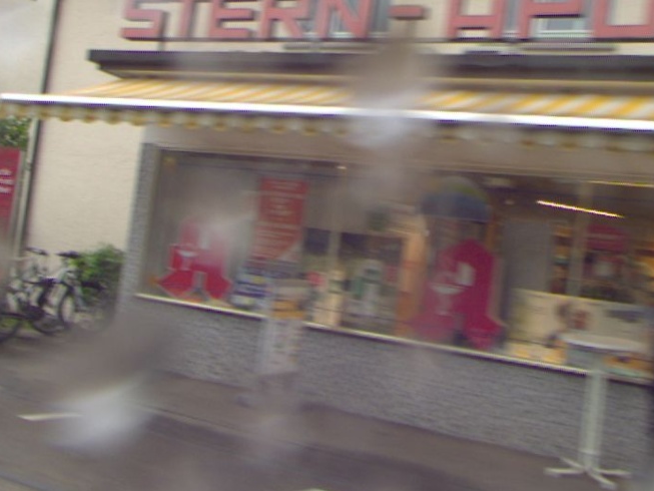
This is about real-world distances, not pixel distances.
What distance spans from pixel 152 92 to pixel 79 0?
584cm

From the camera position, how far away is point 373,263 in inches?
401

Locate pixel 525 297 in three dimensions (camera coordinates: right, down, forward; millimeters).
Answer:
(1832, 466, 9173)

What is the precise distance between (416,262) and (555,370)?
6.41ft

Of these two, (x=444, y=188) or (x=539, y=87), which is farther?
(x=444, y=188)

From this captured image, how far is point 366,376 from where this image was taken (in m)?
9.74

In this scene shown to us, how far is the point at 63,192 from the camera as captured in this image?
1475 cm

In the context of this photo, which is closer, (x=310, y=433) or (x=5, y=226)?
(x=310, y=433)

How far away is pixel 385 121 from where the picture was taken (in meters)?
7.46

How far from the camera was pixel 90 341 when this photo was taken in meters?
12.2

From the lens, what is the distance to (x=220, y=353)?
10655 millimetres

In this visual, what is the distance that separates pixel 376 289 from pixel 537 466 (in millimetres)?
2559

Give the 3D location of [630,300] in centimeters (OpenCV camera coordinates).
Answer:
(291, 51, 957)

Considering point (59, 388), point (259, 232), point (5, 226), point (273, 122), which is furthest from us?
point (5, 226)

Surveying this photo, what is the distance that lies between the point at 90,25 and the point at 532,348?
8.82m

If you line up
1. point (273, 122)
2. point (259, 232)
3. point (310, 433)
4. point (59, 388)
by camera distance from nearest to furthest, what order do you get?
1. point (273, 122)
2. point (310, 433)
3. point (59, 388)
4. point (259, 232)

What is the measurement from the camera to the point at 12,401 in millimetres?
8304

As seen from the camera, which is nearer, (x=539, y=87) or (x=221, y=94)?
(x=539, y=87)

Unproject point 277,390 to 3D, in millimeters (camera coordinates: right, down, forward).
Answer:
(-490, 1389, 9779)

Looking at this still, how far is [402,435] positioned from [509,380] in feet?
3.57

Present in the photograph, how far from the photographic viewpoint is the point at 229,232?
11044 millimetres

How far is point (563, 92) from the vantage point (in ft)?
28.3

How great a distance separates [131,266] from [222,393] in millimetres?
2258
